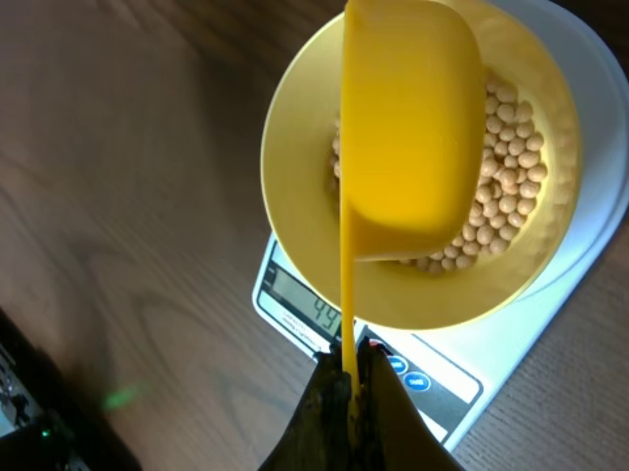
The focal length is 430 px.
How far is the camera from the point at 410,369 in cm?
22.5

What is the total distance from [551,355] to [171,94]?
30.6cm

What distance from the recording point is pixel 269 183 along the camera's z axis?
182mm

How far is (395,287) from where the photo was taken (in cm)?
17.8

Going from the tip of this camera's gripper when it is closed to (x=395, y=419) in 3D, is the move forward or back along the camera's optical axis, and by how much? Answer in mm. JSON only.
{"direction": "back", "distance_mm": 30}

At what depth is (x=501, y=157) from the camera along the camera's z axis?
16.5 cm

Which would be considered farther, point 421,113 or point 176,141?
point 176,141

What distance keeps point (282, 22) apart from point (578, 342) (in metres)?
0.245

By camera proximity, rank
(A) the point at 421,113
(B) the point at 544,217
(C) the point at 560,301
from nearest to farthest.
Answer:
1. (A) the point at 421,113
2. (B) the point at 544,217
3. (C) the point at 560,301

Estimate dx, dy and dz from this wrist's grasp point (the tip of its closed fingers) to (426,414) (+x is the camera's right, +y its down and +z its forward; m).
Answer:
(0.055, 0.062, 0.131)

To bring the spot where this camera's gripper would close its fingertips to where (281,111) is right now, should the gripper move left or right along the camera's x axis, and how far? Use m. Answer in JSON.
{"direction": "left", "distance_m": 0.019}

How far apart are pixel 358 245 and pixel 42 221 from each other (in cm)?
46.9

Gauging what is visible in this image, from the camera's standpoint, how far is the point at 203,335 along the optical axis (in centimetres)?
34.2

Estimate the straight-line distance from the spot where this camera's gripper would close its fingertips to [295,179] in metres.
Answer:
0.111

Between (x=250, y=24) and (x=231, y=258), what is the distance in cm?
16.0

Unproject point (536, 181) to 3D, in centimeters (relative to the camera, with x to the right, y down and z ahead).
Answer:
(8.6, -2.1, 15.8)

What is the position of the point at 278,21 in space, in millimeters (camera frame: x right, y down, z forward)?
(-22, -134, 266)

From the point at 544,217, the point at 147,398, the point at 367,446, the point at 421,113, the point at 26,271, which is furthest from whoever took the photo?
the point at 26,271

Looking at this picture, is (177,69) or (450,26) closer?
(450,26)

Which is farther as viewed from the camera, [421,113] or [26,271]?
[26,271]

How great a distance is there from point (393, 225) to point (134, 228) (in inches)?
13.05

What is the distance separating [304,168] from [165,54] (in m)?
0.202

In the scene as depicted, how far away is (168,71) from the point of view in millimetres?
325

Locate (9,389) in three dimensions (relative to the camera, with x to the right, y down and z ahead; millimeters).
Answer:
(-332, 168, 483)

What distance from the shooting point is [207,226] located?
324mm

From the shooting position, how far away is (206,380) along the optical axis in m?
0.347

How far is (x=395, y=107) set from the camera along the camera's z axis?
0.086 meters
